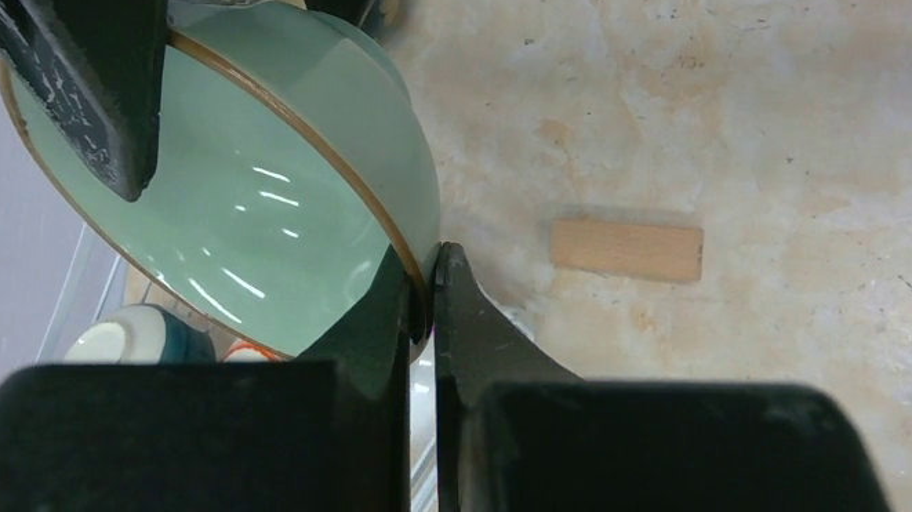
1. From end to end, how long is the wooden block located at (639, 250)?
A: 4.8 centimeters B: 7.5 centimeters C: 12.0 centimeters D: 3.0 centimeters
B
2. For the wooden block located at (639, 250), is its width over 5.1 centimeters?
A: Yes B: No
B
3. Find the real distance, not the image one, between the pale green bowl located at (294, 186) and the wooden block located at (639, 250).
A: 12.1 centimeters B: 19.1 centimeters
B
4. Next: the pale green bowl located at (294, 186) or the wooden block located at (639, 250), which is closer to the camera?
A: the pale green bowl B: the wooden block
A
